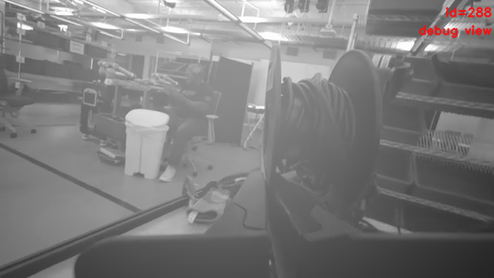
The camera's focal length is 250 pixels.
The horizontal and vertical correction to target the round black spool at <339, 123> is 3 cm right and 2 cm up.
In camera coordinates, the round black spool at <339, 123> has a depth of 11 cm.
